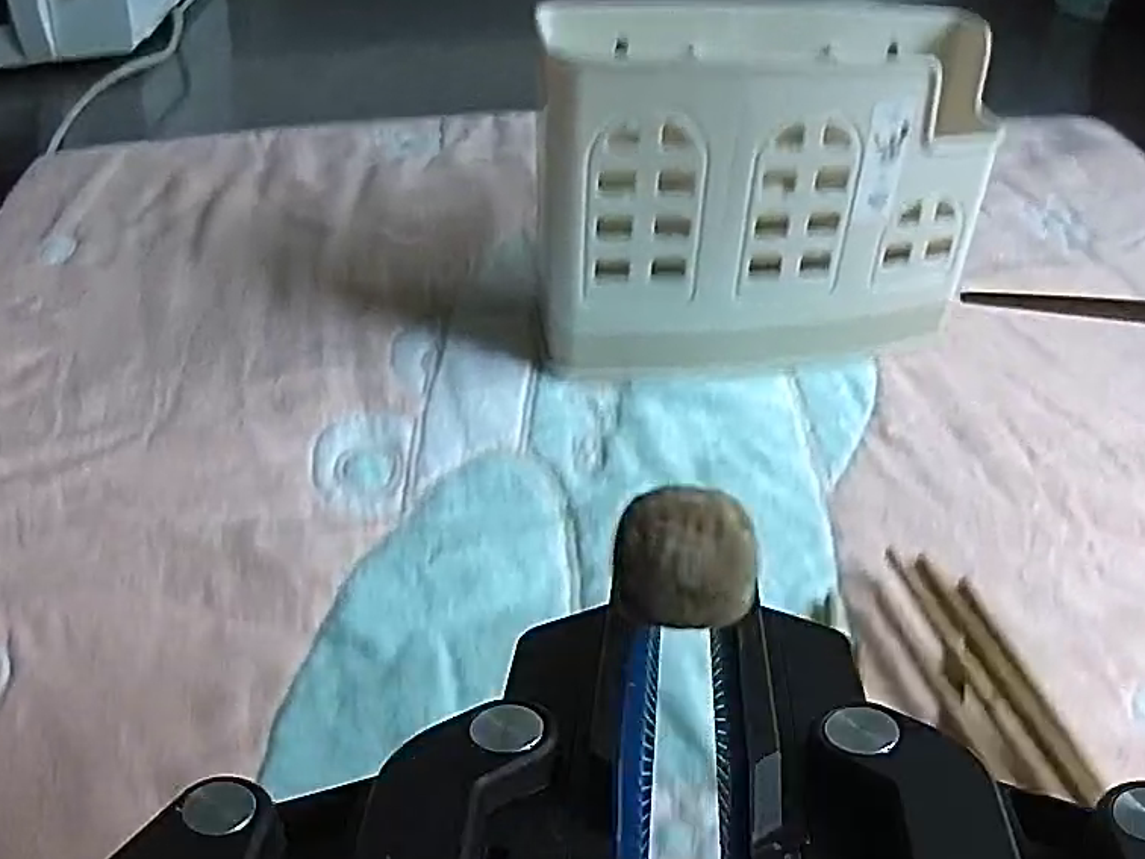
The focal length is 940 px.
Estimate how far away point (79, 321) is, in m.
0.382
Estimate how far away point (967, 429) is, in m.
0.389
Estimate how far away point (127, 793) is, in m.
0.214
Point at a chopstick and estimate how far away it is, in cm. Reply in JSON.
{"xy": [686, 558], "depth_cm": 9.1}
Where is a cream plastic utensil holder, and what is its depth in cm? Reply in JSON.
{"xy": [759, 194], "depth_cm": 35.8}
